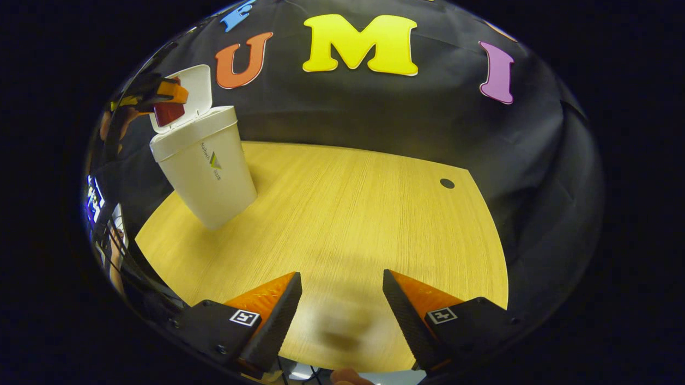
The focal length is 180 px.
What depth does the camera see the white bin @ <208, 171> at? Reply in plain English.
The distance between the lens and the white bin @ <208, 171> is 10.9 inches.
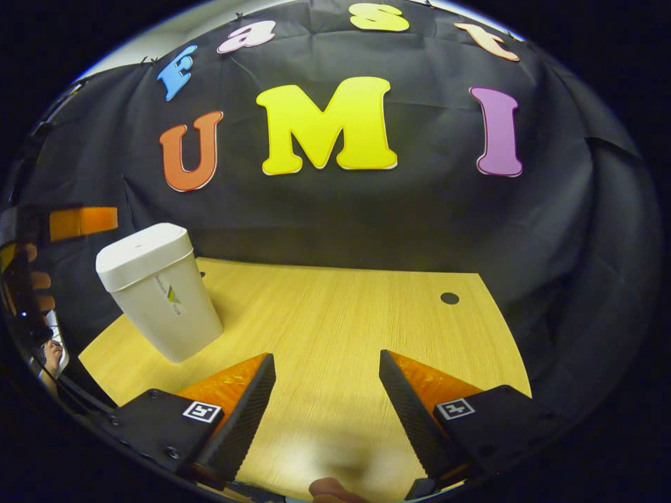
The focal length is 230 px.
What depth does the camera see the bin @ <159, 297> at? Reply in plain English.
The distance between the lens and the bin @ <159, 297> is 11.8 inches.
